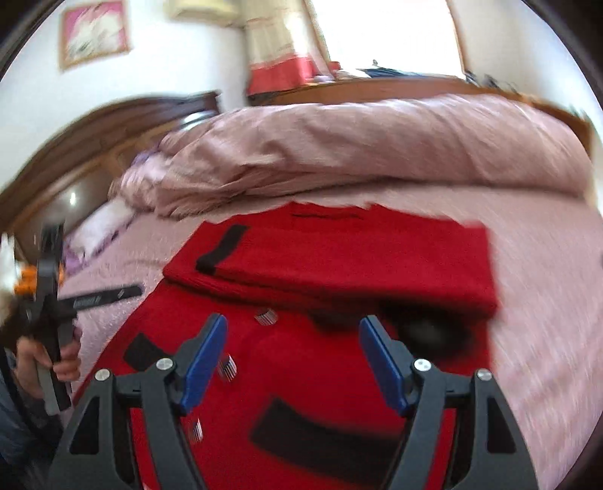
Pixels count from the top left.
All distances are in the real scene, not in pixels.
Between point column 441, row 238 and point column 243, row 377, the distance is 27.8 centimeters.
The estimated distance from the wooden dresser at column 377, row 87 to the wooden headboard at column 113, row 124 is 203.5 centimeters.
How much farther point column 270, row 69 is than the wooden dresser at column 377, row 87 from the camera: 30.2 centimeters.
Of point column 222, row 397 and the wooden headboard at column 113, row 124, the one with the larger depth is the wooden headboard at column 113, row 124.
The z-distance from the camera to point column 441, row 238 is 25.2 centimeters.
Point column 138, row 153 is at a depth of 106.5 centimeters.
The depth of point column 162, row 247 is 47.6 centimeters.
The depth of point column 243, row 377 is 18.4 centimeters.
